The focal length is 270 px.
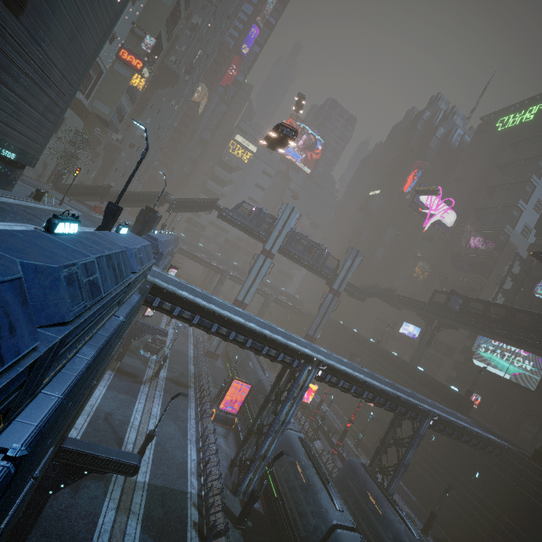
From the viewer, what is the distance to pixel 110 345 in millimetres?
8625

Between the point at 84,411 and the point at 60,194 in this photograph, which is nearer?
the point at 84,411

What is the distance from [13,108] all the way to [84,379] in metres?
18.2

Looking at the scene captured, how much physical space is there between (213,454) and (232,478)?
2349 millimetres

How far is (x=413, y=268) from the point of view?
72312 mm

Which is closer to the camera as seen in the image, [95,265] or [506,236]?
[95,265]

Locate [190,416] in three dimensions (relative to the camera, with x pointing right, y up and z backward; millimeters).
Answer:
(-7817, -14186, -26469)

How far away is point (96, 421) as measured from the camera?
66.3ft

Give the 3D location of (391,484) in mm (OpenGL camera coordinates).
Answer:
(10959, -19418, -24609)

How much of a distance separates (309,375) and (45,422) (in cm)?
1849

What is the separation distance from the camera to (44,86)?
16.7 meters

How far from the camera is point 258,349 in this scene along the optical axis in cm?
1917

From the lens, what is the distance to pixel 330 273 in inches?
1879

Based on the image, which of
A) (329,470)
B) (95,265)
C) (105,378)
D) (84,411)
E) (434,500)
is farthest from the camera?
(434,500)

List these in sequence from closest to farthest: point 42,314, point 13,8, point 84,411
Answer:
1. point 42,314
2. point 13,8
3. point 84,411

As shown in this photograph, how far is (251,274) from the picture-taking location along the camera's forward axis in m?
42.4

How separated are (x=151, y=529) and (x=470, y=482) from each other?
34.0 m

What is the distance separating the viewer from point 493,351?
143 ft

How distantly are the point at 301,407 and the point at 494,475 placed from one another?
22853 mm

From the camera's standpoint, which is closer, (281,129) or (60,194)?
(281,129)

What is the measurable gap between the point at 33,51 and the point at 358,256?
4422 centimetres

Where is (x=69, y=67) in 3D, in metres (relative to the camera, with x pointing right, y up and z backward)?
(-13.24, 13.41, -17.84)

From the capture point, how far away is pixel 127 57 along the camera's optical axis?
3831 centimetres
